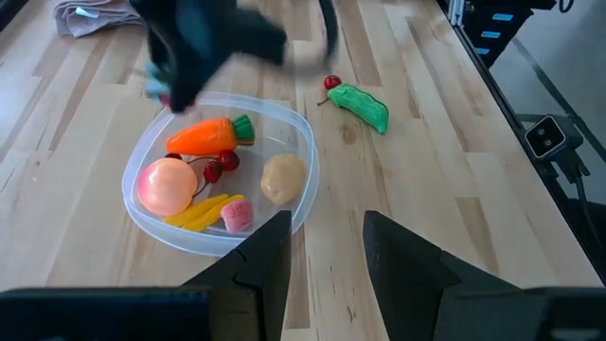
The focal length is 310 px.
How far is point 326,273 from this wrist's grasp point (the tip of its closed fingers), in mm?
199

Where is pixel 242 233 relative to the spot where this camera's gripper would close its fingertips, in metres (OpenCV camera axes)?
(-0.071, 0.039, 0.188)

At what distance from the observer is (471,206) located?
1.183ft

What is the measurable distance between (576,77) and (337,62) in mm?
2438

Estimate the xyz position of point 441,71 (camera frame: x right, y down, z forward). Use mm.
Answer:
(230, -173, 515)

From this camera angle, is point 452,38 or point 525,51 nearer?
point 452,38

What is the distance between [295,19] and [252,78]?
0.182 meters

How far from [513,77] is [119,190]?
2.581 metres

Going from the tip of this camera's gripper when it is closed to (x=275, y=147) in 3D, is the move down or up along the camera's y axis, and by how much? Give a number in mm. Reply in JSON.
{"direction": "up", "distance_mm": 51}

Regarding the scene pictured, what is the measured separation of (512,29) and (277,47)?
0.777 metres

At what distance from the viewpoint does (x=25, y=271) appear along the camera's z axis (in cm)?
26.0

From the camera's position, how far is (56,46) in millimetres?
423

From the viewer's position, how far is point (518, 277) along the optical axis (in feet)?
1.037

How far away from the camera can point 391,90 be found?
18.43 inches

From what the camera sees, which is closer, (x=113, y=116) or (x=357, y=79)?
(x=113, y=116)

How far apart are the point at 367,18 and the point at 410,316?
61.7 cm

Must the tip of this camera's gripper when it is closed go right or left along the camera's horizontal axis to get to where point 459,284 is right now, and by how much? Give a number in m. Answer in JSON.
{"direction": "right", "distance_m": 0.020}

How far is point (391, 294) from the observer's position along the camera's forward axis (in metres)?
0.082

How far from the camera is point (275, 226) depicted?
0.293 ft

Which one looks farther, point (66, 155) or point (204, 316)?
point (66, 155)

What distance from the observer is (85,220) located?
292 millimetres

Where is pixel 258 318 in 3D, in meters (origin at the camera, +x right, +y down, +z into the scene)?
(-0.009, 0.028, 0.059)

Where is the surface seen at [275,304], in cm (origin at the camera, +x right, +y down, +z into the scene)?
(-0.7, 3.2, 7.5)

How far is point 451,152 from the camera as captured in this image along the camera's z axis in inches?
16.07

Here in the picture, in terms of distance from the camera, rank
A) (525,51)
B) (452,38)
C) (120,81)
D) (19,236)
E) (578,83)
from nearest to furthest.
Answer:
(19,236) < (120,81) < (452,38) < (578,83) < (525,51)

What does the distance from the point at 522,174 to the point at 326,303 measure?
0.317 metres

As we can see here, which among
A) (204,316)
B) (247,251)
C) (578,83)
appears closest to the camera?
(204,316)
